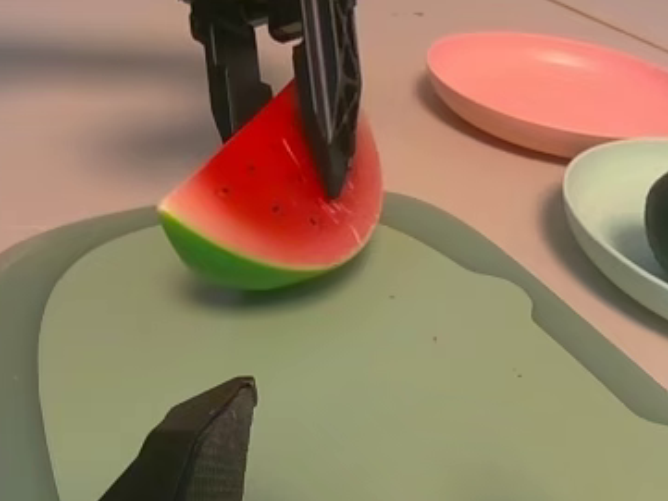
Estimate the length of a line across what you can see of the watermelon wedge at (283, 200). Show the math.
Real size: about 6.1 cm
Opposite edges: (230, 141), (341, 263)
Size in pixels = sqrt((341 - 230)^2 + (263 - 141)^2) = 165 px
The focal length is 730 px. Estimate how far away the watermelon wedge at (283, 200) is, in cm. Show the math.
Depth = focal length * real size / size in pixels = 730 * 6.1 / 165 = 27.0 cm
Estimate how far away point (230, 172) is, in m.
0.252
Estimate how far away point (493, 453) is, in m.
0.239
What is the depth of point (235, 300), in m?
0.284
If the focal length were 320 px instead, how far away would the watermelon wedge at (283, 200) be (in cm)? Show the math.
Depth = focal length * real size / size in pixels = 320 * 6.1 / 165 = 11.8 cm
